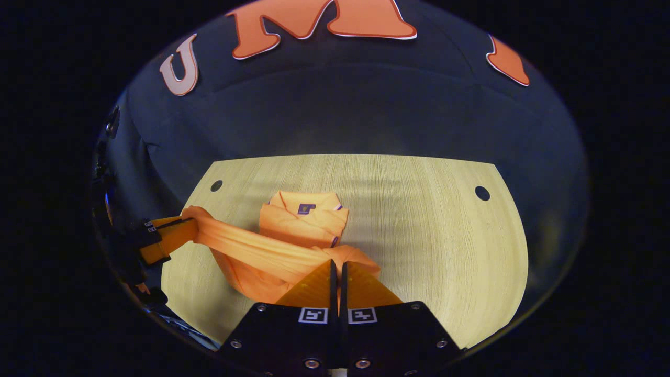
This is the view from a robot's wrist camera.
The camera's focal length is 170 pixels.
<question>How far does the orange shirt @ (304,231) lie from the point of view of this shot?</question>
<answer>approximately 34.9 cm</answer>
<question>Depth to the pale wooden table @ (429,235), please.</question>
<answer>approximately 30.7 cm</answer>
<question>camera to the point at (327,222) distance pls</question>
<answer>approximately 35.7 cm</answer>
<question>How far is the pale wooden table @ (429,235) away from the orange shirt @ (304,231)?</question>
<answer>approximately 27.0 cm</answer>
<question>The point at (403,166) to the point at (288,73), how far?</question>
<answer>approximately 40.5 cm</answer>
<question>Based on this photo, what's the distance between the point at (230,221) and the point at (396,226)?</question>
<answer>approximately 42.0 cm</answer>
